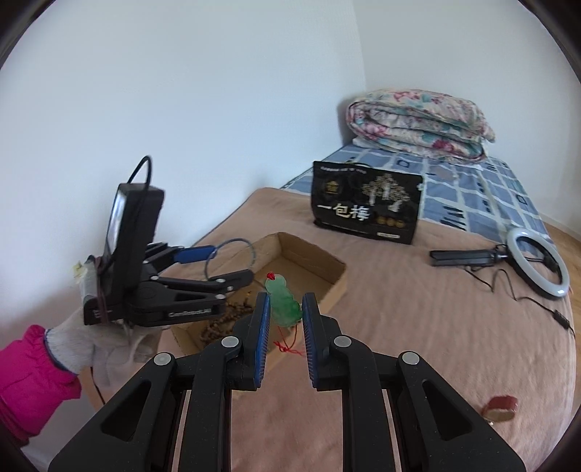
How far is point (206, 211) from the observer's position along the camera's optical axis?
0.552m

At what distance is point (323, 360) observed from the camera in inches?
2.73

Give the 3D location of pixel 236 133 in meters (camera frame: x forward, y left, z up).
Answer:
(0.548, 0.133, 0.292)

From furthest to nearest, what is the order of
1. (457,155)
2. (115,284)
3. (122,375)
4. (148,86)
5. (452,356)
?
(457,155) > (148,86) > (452,356) > (122,375) > (115,284)

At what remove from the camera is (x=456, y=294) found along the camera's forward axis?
0.997 feet

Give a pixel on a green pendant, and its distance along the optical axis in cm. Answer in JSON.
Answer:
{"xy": [285, 303], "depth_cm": 12.1}

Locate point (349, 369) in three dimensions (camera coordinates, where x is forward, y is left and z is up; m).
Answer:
(0.061, -0.020, -0.041)

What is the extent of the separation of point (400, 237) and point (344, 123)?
86.7 centimetres

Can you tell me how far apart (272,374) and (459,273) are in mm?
383

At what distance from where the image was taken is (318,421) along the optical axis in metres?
0.206

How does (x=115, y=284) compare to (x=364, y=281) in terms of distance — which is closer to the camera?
(x=115, y=284)

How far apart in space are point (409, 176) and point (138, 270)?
1.411ft

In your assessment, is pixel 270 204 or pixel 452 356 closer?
pixel 452 356

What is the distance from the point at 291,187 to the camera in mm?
739

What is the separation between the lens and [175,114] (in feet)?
1.286

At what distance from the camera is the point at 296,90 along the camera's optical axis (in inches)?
26.60

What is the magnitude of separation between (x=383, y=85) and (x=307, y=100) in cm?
79.3

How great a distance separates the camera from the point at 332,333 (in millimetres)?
85
